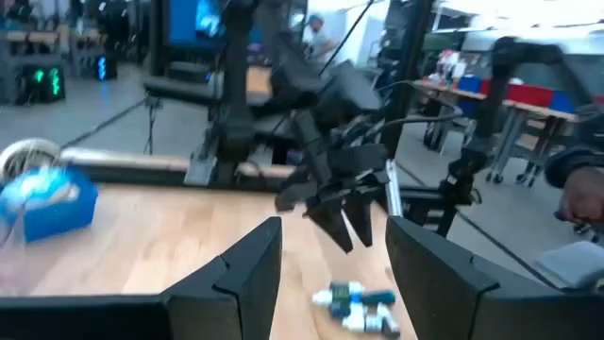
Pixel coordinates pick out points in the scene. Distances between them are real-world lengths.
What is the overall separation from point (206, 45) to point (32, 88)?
386.7 centimetres

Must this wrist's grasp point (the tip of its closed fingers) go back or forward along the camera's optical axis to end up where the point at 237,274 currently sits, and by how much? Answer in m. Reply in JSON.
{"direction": "back", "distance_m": 0.044}

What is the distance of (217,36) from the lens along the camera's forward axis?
1.05 metres

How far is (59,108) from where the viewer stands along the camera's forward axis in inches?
140.35

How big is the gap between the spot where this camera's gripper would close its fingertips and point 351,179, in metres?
0.31

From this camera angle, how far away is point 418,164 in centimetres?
384.1

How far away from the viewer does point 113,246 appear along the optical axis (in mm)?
439

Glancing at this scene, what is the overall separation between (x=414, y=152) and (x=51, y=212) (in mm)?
4364

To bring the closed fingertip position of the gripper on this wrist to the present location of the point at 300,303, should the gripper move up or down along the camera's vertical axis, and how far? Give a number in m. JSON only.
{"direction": "down", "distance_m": 0.151}

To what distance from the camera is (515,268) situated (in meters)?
2.10

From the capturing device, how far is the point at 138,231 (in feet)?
1.58

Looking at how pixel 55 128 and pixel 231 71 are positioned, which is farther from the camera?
pixel 55 128

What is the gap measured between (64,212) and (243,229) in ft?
0.86

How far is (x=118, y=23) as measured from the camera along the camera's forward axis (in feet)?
15.73

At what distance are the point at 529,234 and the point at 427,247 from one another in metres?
3.23

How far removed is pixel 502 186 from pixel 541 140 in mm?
757

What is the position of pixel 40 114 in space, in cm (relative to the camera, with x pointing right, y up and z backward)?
(-284.5, 62.6, -325.4)

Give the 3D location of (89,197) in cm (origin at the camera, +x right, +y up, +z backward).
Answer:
(-32.3, -3.7, -45.4)

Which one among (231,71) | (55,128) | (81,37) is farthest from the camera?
(81,37)

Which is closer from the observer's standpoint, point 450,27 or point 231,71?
point 231,71

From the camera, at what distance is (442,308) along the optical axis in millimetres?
71

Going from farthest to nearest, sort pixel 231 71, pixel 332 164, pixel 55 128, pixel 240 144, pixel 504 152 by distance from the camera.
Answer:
pixel 504 152
pixel 55 128
pixel 240 144
pixel 231 71
pixel 332 164

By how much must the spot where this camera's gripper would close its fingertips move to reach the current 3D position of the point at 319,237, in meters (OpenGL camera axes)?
(0.017, -0.097, -0.441)

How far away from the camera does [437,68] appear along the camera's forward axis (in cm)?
468.1

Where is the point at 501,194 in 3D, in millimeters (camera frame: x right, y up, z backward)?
(2257, -241, -3472)

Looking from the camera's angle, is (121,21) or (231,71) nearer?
(231,71)

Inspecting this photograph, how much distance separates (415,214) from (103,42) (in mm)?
5684
